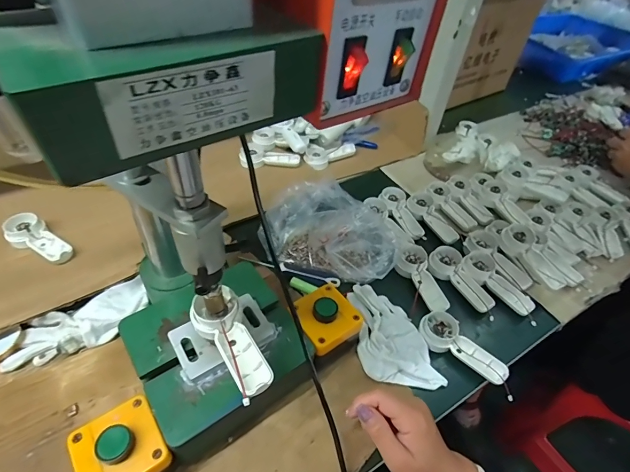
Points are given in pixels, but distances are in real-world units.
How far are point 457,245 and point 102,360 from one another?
0.521 meters

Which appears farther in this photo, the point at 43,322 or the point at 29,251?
the point at 29,251

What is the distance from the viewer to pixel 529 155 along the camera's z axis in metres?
0.811

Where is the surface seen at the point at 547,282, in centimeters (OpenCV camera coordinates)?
(33.4, 6.7, 51.6)

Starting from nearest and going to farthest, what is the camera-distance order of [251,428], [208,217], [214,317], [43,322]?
1. [208,217]
2. [214,317]
3. [251,428]
4. [43,322]

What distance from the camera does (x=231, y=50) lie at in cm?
14.0

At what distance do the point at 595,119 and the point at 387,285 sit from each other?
30.28 inches

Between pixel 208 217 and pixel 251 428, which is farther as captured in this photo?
pixel 251 428

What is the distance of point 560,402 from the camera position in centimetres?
86.5

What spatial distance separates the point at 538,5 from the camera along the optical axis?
0.860 m

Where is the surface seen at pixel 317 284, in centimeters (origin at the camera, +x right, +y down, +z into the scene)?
(0.3, 6.9, 50.8)

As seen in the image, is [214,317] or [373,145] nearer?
[214,317]

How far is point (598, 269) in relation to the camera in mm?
565

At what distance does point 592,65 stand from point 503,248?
1063mm

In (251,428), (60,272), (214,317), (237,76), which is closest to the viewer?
(237,76)

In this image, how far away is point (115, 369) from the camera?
415 millimetres

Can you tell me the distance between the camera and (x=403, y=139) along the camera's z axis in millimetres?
777

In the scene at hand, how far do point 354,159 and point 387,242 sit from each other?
0.266 metres

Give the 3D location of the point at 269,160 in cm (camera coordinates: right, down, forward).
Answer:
(-8.7, -14.4, 68.7)

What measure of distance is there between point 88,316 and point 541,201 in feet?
2.391

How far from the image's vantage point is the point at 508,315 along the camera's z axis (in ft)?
1.658

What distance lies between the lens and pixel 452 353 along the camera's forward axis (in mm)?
455

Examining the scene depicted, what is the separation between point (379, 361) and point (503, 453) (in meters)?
0.866
